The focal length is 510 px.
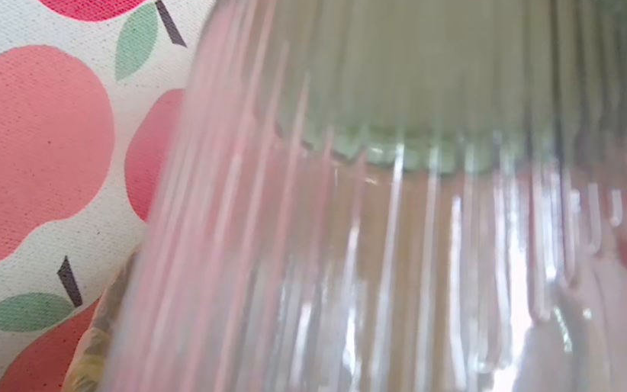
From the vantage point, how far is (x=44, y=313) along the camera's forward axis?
1.537ft

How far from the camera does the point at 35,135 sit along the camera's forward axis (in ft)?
1.40

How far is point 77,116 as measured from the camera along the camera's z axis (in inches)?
17.47

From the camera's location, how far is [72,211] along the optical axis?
0.46 m

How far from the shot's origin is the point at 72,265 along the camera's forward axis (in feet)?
1.56

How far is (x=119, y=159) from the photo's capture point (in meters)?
0.48

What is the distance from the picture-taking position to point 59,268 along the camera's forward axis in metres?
0.47

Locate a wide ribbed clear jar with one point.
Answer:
(377, 290)

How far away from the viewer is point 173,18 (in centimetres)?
47.6
